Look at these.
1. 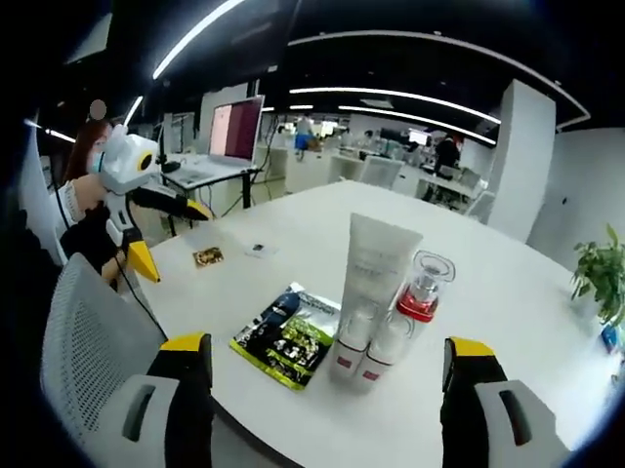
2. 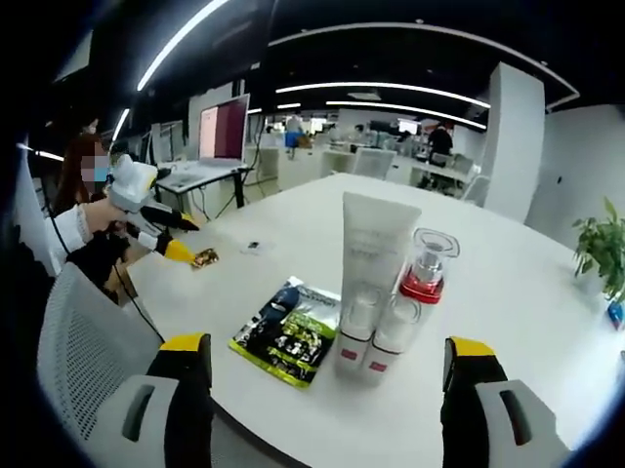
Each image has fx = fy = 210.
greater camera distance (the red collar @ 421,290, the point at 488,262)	the point at 488,262
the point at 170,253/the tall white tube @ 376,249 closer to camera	the tall white tube @ 376,249
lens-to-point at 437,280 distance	5.8 inches
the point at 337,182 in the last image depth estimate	38.3 inches
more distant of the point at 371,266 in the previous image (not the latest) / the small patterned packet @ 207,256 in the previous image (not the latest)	the small patterned packet @ 207,256 in the previous image (not the latest)
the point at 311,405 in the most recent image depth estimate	6.6 inches
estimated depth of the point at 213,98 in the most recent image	119.6 inches
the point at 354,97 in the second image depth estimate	162.3 inches
